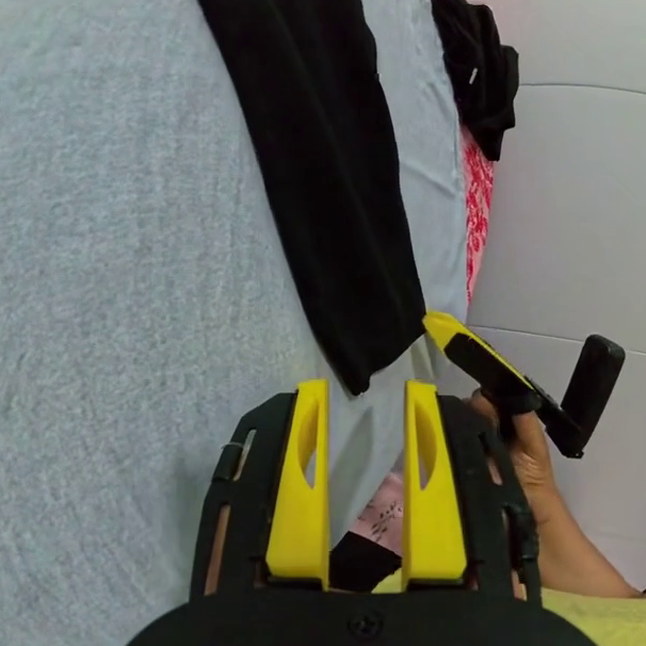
**Give the depth of the surface at <481, 151> relative to the camera. Measure in centimeters. Reply in plain English.**
The distance between the camera and the surface at <481, 151> comes out to 51.2 centimeters.

**Give the depth of the surface at <142, 381> relative to the camera. Measure in centimeters. Reply in plain English.**
The distance between the camera and the surface at <142, 381> comes out to 12.4 centimeters.

**Give the depth of the surface at <389, 409> relative to the camera. Measure in centimeters. Reply in plain English.**
The distance between the camera and the surface at <389, 409> comes out to 29.1 centimeters.

